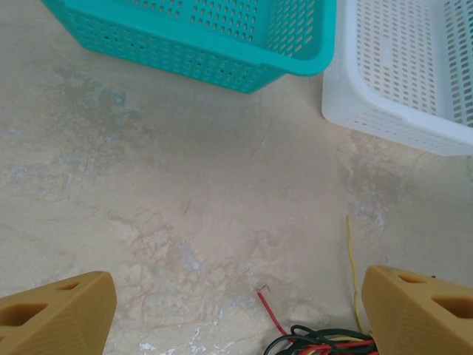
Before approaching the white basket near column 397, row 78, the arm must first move 22 centimetres to the right and 2 centimetres up.
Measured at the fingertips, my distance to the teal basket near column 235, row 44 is 18 centimetres.
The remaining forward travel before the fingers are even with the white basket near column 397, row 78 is 35 centimetres.
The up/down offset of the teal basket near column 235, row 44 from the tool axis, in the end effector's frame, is 7 centimetres up.
